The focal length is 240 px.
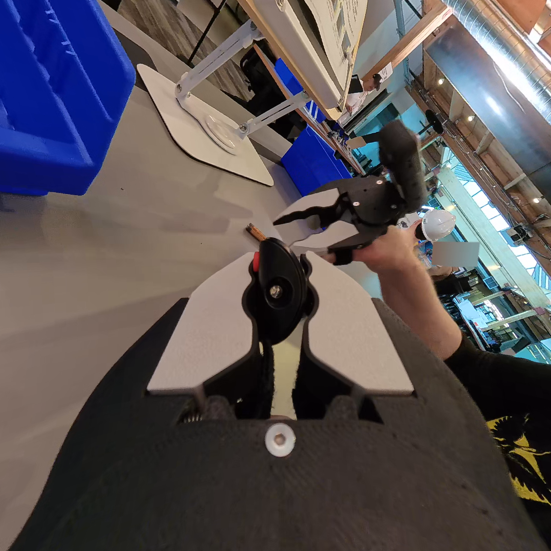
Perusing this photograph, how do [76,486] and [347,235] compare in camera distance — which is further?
[347,235]

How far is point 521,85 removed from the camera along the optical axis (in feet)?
9.09

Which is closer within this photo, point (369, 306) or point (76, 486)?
point (76, 486)

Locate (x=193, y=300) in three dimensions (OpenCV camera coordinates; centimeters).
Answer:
(-3.1, 1.0, 9.2)

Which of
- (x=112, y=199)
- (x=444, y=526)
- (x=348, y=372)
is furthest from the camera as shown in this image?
(x=112, y=199)

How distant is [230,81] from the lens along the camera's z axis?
3629 mm

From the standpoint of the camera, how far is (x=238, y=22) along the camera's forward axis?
442.1 centimetres

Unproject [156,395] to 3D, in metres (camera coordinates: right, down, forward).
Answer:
(-0.030, 0.031, 0.062)

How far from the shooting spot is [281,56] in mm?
293

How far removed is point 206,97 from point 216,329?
53.5 cm

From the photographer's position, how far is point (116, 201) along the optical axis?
0.654 ft

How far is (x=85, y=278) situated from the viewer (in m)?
0.15

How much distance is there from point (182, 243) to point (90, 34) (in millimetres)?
140

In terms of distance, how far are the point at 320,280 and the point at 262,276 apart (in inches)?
0.97

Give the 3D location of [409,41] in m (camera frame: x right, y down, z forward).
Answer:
(1.981, -3.421, 3.477)

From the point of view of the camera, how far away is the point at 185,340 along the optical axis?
0.08 meters

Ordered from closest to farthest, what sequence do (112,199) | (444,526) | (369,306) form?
(444,526)
(369,306)
(112,199)

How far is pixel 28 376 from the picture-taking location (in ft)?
0.38

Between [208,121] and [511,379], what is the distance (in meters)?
0.60

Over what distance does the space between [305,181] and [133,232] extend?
472mm

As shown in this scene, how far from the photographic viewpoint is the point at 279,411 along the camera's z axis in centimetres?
21.2

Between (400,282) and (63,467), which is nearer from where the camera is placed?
(63,467)

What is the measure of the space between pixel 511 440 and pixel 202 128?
2.008ft
